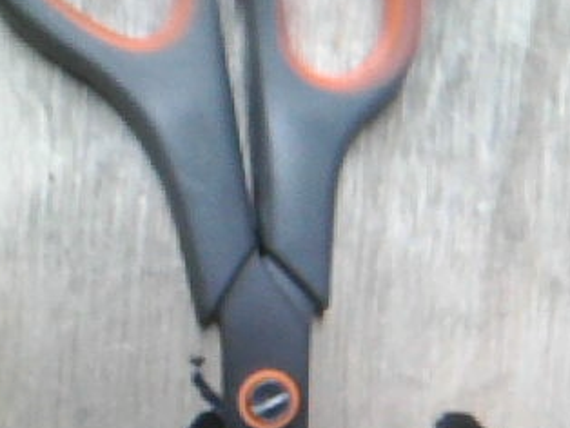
### How far does the surface at (316, 269) lie from the point of view of this shot, in centimetres? Reply in plain English.
Depth: 15.1 cm.

### Tell me the distance between the camera and the surface at (4, 338). (in centimetres) Reply in plain English.
Somewhere near 15.0 cm.

### Let me know the depth of the surface at (316, 84). (in centimetres) Reply in plain English.
I'd say 16.1 cm.

### What depth would a depth sensor at the camera report for the surface at (331, 283), in centimetres? Reply in plain English.
Roughly 16.3 cm from the viewpoint.

